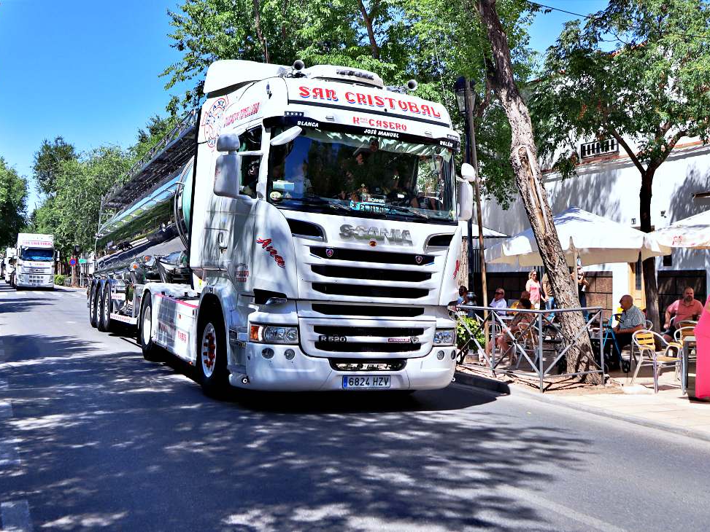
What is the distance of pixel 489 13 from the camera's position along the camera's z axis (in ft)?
36.6

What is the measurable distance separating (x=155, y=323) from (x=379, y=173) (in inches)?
214

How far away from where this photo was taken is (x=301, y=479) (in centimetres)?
530

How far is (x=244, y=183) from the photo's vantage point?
791 cm

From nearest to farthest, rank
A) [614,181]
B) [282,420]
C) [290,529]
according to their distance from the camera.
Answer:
[290,529]
[282,420]
[614,181]

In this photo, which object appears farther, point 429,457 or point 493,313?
point 493,313

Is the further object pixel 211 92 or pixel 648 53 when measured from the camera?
pixel 648 53

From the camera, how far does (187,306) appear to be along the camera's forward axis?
9.68 meters

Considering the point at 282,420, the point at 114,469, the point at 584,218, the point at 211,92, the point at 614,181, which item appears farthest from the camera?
the point at 614,181

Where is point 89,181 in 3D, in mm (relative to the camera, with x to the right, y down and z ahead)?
(-21437, -6804, 59368)

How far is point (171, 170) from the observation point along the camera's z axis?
11910mm

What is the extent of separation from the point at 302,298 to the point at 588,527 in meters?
3.75

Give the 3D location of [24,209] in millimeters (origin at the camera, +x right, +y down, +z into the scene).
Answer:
(-34367, -5882, 76223)

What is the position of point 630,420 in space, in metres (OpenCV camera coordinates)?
(2.98, 1.68, 8.18)

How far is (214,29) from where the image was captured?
22848 mm

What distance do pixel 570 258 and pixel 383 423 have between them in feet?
32.8

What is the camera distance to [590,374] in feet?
34.1

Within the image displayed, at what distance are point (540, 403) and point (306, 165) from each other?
427cm

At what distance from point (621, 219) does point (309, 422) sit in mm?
15400

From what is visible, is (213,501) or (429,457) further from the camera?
(429,457)

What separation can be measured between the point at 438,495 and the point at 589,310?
20.4 ft

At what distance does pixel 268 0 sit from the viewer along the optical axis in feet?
70.7

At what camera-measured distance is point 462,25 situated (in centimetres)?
1712
